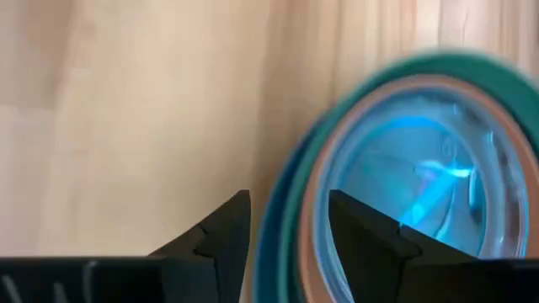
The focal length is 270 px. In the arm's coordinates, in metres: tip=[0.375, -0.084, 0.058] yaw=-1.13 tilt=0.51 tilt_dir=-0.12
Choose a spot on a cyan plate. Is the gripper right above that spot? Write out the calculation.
Cyan plate: pixel (404, 168)
Spot straight below the gripper: (251, 187)
Gap right in the picture ~ 0.101 m
Gap up in the picture ~ 0.013 m
Picture right, in the arm's axes = (cos(yaw), sin(yaw)) = (cos(-1.13), sin(-1.13)) = (0.427, -0.904)
Picture up, in the arm's axes = (-sin(yaw), cos(yaw)) = (0.904, 0.427)
Move = gap right * picture right + gap up * picture up = 0.101 * (0.427, -0.904) + 0.013 * (0.904, 0.427) = (0.055, -0.086) m
Target = tip + move = (0.375, -0.084) + (0.055, -0.086) = (0.430, -0.170) m
Length of the move = sqrt(0.055**2 + (-0.086)**2) = 0.102 m
Lined up (within 0.02 m)? 0.102 >= 0.02, so no
